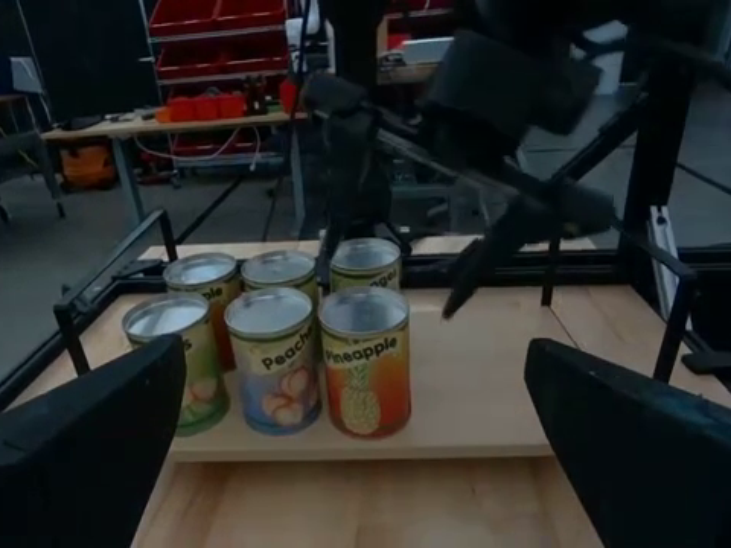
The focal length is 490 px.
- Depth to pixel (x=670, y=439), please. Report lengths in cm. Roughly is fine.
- 7cm
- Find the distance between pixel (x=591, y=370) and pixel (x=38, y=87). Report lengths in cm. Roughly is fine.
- 443cm
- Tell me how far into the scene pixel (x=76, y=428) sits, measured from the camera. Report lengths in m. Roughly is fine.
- 0.06m
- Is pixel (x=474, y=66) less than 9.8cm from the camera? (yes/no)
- No
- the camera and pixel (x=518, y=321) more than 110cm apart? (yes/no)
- No
